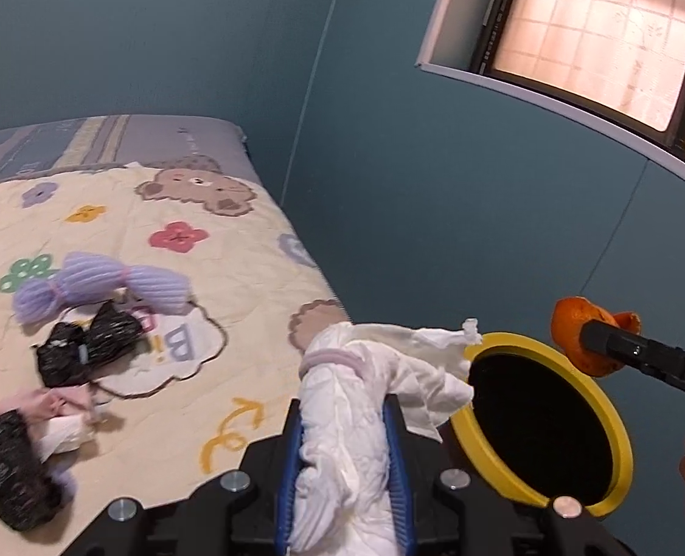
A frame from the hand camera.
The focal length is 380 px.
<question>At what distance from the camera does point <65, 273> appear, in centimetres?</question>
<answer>The camera is 31.8 cm from point <65, 273>.</answer>
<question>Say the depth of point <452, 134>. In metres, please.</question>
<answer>Looks like 0.804 m.</answer>
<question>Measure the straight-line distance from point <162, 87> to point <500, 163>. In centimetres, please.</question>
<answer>Looks like 139.9 cm.</answer>
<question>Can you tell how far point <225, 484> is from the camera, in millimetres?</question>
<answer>The camera is 70 mm from point <225, 484>.</answer>
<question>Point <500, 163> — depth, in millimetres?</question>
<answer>680 mm.</answer>
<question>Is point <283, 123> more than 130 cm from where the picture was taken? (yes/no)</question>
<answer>yes</answer>
